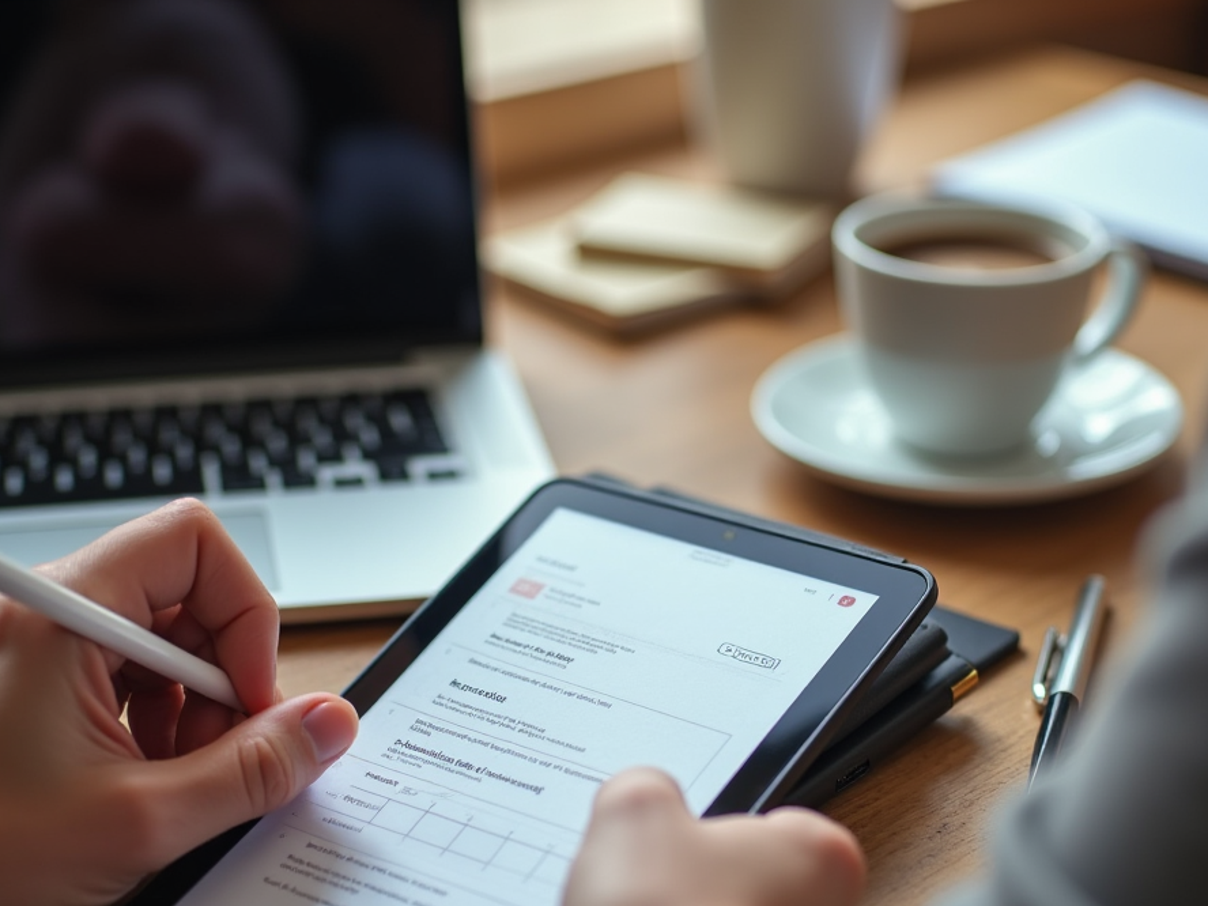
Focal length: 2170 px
Q1. Which is nearer to us in this shot, the black pen @ <1067, 675> or the stack of sticky notes? Tell me briefly.
A1. Looks like the black pen.

Q2. Looking at the white coffee cup @ <976, 310>, how wide is it? (Unit: mm) Tell me briefly.
A2. Maybe 88 millimeters.

Q3. Tell me how far into the scene the white saucer sits, measured from the camera. (Unit: mm) Tell me briefly.
A3. It's 768 millimeters away.

Q4. Work out how long the stack of sticky notes is. (Unit: mm) Tell me briefly.
A4. Best guess, 150 millimeters.

